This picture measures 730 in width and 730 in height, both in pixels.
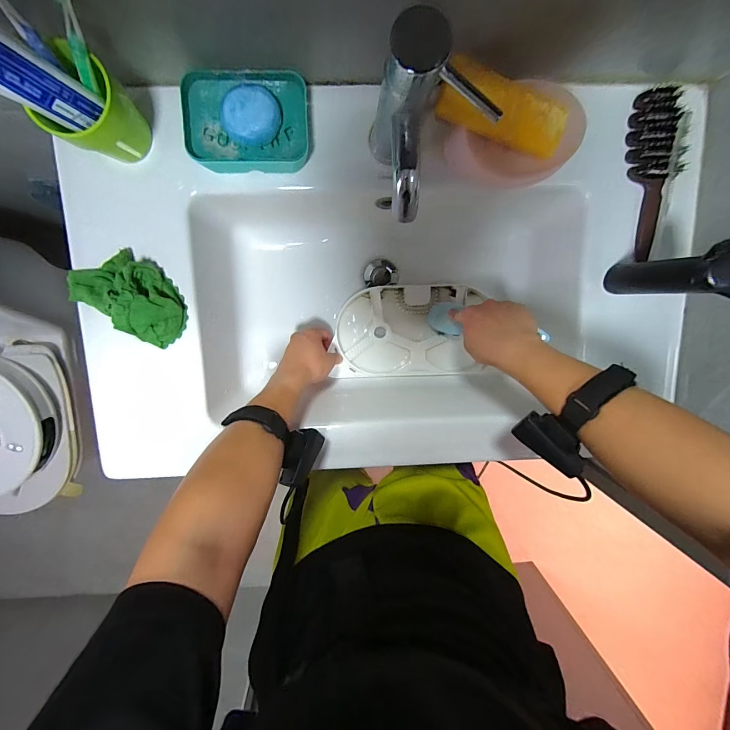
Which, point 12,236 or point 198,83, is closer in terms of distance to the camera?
point 198,83

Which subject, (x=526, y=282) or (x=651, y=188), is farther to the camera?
(x=526, y=282)

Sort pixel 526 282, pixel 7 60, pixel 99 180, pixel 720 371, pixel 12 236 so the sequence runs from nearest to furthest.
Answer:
1. pixel 7 60
2. pixel 99 180
3. pixel 720 371
4. pixel 526 282
5. pixel 12 236

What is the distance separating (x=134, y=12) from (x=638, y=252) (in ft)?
2.044

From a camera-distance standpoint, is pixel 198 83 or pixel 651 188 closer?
pixel 198 83

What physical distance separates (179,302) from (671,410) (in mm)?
515

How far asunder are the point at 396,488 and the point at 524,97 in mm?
561

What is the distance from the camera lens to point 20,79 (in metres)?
0.284

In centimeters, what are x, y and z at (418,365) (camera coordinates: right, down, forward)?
(8.9, -0.1, 59.7)

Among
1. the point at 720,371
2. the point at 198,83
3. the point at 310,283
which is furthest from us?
the point at 310,283

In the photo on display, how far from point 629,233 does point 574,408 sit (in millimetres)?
284

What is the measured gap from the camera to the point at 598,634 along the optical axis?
1245 mm

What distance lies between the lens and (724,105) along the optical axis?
0.408m

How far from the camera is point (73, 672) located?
0.686 ft

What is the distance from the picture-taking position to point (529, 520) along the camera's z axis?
1445 mm

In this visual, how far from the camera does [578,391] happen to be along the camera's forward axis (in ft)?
1.093

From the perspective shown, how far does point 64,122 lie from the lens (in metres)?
0.319

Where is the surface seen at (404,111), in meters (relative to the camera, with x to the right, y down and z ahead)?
(0.036, -0.236, 0.314)

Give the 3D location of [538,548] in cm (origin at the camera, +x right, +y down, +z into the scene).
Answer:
(67.3, 71.2, 141.2)

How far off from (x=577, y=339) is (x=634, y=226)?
0.158m

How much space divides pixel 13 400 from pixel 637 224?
1.177m

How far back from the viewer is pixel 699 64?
1.344ft

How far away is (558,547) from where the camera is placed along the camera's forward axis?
137.8 centimetres
